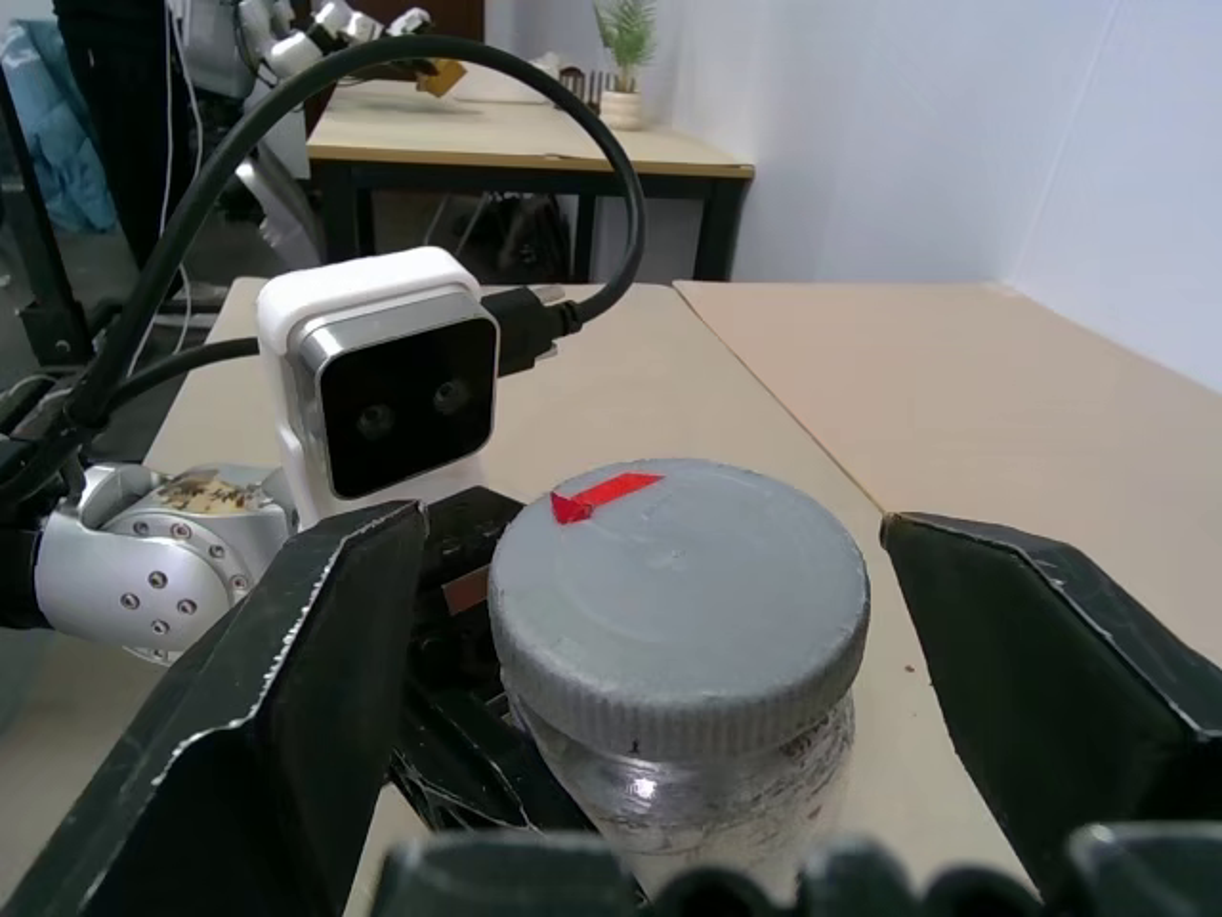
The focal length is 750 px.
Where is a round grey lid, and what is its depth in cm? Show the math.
Pixel: (684, 621)
Opposite edges: (491, 610), (867, 610)
Size in pixels = 867 − 491 = 376 px
Actual size ≈ 4.7 cm
Depth = focal length × actual size ÷ size in pixels = 750 × 4.7 ÷ 376 = 9.4 cm
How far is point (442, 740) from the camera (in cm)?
12.7
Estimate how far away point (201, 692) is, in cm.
5.9
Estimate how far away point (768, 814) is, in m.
0.090
